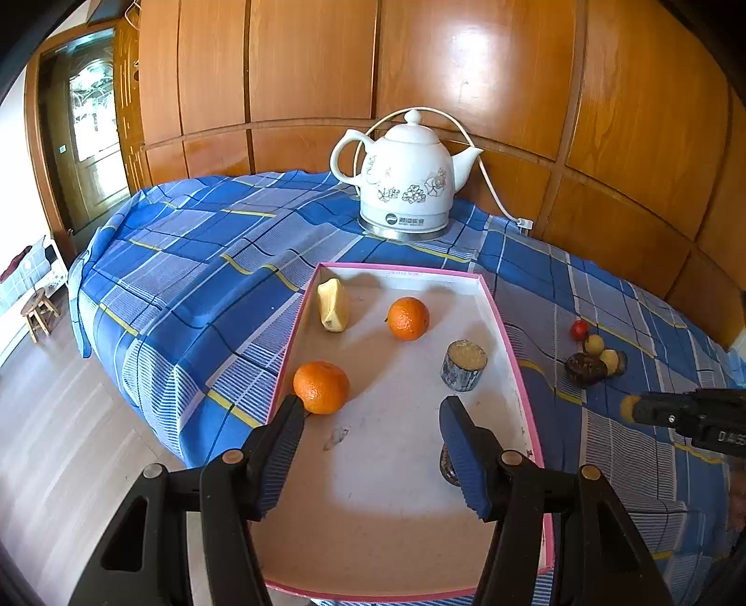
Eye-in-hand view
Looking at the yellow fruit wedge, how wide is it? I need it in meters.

About 0.03 meters.

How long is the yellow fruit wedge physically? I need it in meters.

It's about 0.05 meters long.

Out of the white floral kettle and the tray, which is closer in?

The closer one is the tray.

